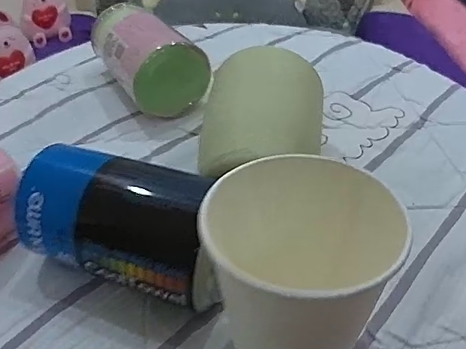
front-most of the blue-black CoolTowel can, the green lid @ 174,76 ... The blue-black CoolTowel can
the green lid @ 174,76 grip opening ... 6 cm
